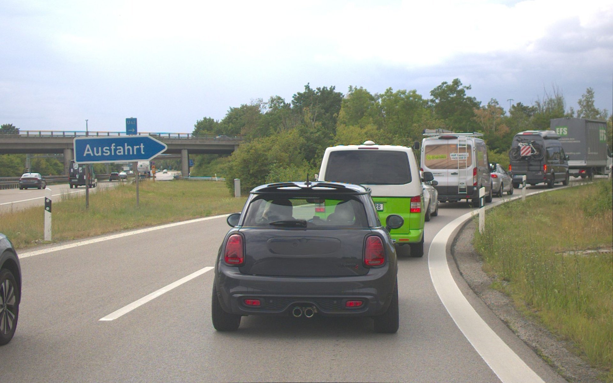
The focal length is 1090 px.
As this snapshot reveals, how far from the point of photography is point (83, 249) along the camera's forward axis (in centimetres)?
2009

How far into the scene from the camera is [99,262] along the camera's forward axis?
17667mm

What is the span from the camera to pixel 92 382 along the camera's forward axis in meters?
7.85

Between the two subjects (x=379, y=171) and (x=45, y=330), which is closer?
(x=45, y=330)

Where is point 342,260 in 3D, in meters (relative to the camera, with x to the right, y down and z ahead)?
(0.33, 0.63, 9.54)

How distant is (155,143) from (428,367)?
33354mm

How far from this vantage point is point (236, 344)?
9.66 m

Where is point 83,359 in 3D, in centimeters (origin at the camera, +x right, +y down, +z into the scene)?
(-178, 137, 882)

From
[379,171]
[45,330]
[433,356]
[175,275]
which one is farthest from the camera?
[379,171]

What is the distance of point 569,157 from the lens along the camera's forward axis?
53.8 metres

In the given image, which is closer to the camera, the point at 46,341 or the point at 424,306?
the point at 46,341

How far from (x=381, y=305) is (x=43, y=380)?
10.2 feet

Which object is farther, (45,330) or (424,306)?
(424,306)

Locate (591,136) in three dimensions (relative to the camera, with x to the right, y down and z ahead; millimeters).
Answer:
(16458, -2906, 62740)

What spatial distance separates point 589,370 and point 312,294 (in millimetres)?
2447

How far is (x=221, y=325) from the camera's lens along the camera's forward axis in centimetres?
1026

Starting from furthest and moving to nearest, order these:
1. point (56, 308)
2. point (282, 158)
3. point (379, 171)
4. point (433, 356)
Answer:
point (282, 158) → point (379, 171) → point (56, 308) → point (433, 356)

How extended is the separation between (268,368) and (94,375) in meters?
1.33

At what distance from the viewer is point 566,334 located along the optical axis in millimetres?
10612

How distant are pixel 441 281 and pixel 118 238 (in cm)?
982

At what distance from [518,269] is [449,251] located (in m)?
4.10

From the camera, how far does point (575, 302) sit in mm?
12131

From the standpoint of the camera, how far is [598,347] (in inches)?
358
